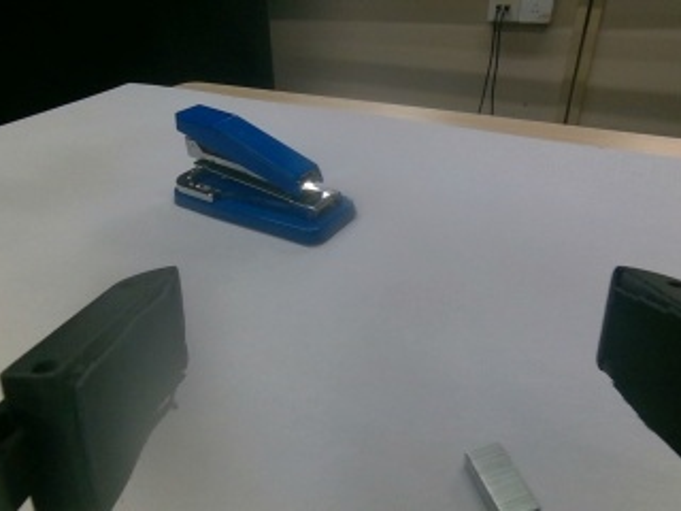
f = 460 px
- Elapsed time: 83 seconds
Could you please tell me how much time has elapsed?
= The elapsed time is 83 seconds.
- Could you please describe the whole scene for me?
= A white surface fills most of the view, with a blue stapler towards the back left and a small silvery strip of staples near the bottom edge. Two dark gripper fingers reach in from the left and right. Behind the table there is a beige wall with a white outlet and dark cables, and a very dark area at the upper left.
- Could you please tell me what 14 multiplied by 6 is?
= It is 84.
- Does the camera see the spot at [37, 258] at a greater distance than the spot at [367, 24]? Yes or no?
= No
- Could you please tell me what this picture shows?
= The picture shows a blue stapler and a strip of staples on a white tabletop, with two dark gripper fingers at the sides.
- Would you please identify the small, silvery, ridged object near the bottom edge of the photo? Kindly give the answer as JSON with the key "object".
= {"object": "strip of staples"}
